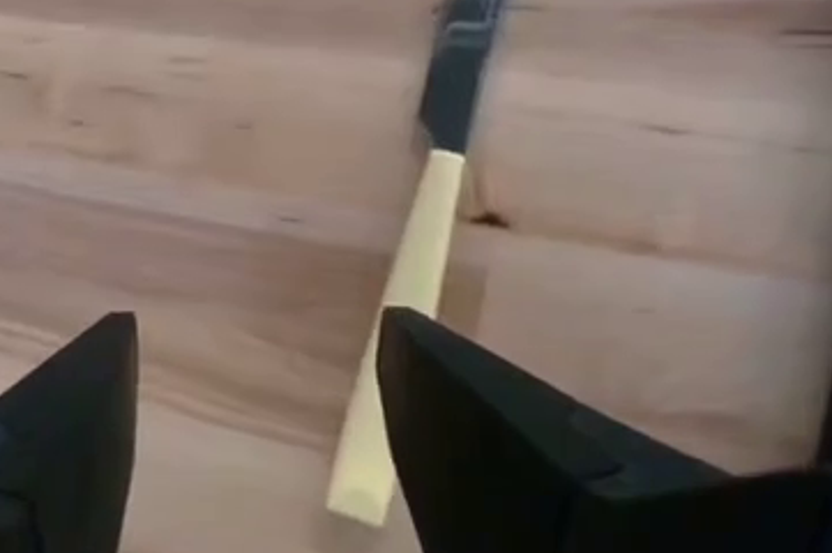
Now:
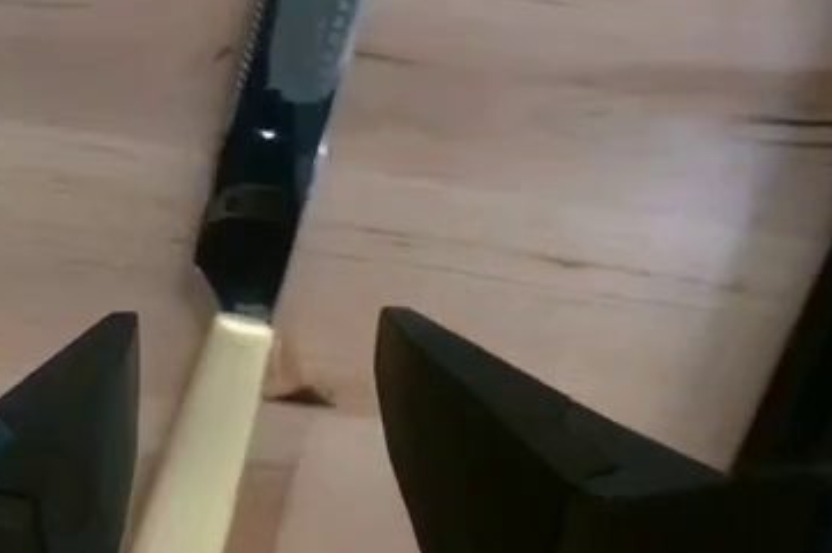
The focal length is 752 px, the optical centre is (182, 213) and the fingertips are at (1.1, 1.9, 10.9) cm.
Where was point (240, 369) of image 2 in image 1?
[443, 195]
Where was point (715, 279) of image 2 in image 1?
[786, 143]
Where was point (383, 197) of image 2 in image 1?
[538, 88]
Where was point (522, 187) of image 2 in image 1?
[630, 81]
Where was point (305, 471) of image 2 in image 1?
[496, 274]
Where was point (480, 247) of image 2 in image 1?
[607, 120]
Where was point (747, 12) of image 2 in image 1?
out of view
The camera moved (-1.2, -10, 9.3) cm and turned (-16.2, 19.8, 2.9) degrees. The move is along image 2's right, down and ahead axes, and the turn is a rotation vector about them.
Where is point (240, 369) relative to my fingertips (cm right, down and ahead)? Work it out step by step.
Match in image 1: (443, 195)
Lens distortion: small
With the camera's turn undone = (443, 195) rotated by (16.2, -19.8, -2.9) degrees = (171, -27)
Disparity in y = -27 - 369 = -396 px
Pixels from centre = -27 - 213 = -240 px
Depth = (focal length * move down - pixels from centre * move ahead) / disparity = (752 * (-10) - (-240) * 9.3) / (-396) = (-7520 - (-2232)) / (-396) = -5288 / (-396) = 13.4 cm
Right of the camera = (x - centre x) * depth / focal length = (240 - 182) * 13.4 / 752 = 1.0 cm
Down from the camera = (y - centre y) * depth / focal length = (369 - 213) * 13.4 / 752 = 2.8 cm
Offset = (right, down, depth) - fingertips = (1.0, 2.8, 13.4) - (1.1, 1.9, 10.9) = (-0.1, 0.9, 2.5) cm
Is that point where the fingertips would close? no
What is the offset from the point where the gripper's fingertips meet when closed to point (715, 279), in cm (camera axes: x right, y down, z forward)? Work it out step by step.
Match in image 1: (786, 143)
Lens distortion: small
With the camera's turn undone = (786, 143) rotated by (16.2, -19.8, -2.9) degrees = (455, -72)
Disparity in y = -72 - 279 = -351 px
Pixels from centre = -72 - 213 = -285 px
Depth = (focal length * move down - pixels from centre * move ahead) / disparity = (752 * (-10) - (-285) * 9.3) / (-351) = (-7520 - (-2650.5)) / (-351) = -4869.5 / (-351) = 13.9 cm
Right of the camera = (x - centre x) * depth / focal length = (715 - 182) * 13.9 / 752 = 9.9 cm
Down from the camera = (y - centre y) * depth / focal length = (279 - 213) * 13.9 / 752 = 1.2 cm
Offset = (right, down, depth) - fingertips = (9.9, 1.2, 13.9) - (1.1, 1.9, 10.9) = (8.8, -0.7, 3.0) cm
Is that point where the fingertips would close? no
